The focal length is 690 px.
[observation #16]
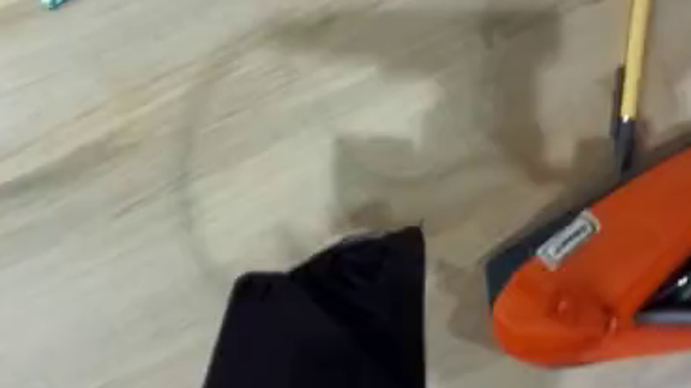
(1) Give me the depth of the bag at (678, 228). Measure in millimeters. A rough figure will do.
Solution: 324 mm
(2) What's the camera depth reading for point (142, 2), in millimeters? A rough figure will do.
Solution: 426 mm
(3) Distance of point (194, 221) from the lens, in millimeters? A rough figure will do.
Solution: 436 mm
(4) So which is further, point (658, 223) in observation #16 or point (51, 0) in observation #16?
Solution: point (51, 0) in observation #16
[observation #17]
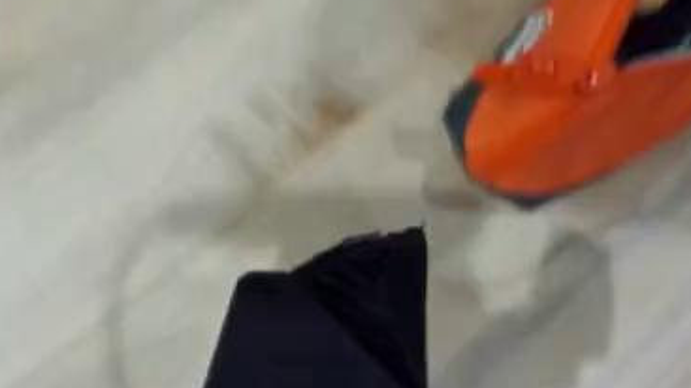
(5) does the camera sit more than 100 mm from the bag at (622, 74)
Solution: yep
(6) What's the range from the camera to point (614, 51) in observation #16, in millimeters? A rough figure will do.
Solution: 408 mm
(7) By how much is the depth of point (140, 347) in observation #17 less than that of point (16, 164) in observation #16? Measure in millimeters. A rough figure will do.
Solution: 64 mm
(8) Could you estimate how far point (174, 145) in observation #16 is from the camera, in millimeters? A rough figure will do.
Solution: 432 mm
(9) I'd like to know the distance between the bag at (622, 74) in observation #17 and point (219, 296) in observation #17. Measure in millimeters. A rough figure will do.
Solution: 235 mm
